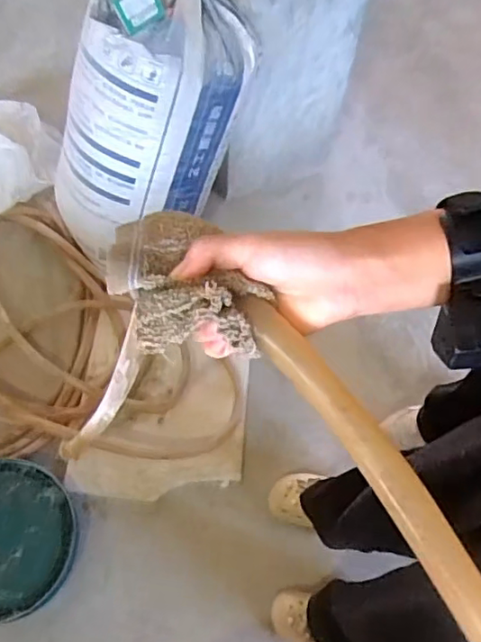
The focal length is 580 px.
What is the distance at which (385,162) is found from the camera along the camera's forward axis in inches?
67.04

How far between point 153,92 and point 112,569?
912 mm

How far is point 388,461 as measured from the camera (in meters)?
0.321

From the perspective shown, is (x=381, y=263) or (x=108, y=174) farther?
(x=108, y=174)

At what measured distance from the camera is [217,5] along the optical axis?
113.7cm

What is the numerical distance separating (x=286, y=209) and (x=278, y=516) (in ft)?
2.851

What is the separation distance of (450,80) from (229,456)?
4.459 ft

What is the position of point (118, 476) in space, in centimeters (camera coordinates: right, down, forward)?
(-25.7, 32.8, 119.9)

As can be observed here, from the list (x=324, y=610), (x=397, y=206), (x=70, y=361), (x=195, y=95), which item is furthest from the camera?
(x=397, y=206)

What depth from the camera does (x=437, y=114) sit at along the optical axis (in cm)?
182.0

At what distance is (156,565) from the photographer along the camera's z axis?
113.3 centimetres

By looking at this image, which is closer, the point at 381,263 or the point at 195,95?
the point at 381,263

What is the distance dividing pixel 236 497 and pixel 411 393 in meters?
0.522

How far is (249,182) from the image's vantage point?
1608mm

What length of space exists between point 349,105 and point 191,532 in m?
1.187

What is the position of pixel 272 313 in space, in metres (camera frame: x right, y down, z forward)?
(0.018, -0.004, 0.344)

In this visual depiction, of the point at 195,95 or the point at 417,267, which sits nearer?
the point at 417,267

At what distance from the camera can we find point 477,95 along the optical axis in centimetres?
189.7

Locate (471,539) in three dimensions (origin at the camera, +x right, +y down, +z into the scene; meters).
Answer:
(0.195, 0.186, 0.497)

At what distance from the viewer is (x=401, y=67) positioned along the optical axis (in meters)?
1.747

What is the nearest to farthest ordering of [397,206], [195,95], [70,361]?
[195,95] → [70,361] → [397,206]

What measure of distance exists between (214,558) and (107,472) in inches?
11.15

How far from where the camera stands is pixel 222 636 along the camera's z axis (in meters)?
1.076
